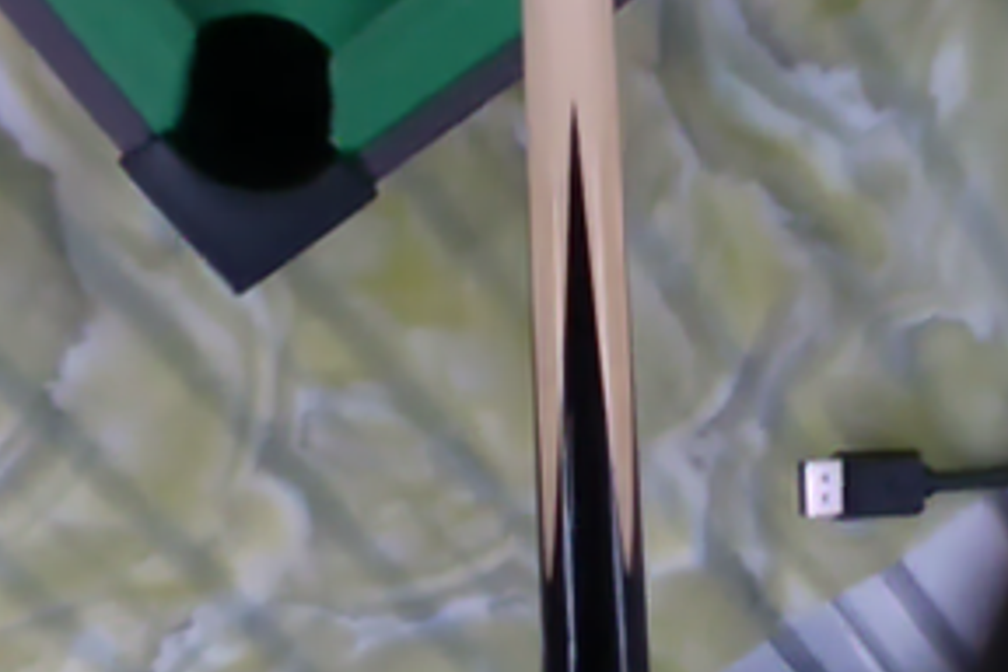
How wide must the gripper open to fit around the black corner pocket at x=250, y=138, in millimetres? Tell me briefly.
Looks like 31 mm.
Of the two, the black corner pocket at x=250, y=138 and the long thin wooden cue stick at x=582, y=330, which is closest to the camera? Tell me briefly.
Should be the long thin wooden cue stick.
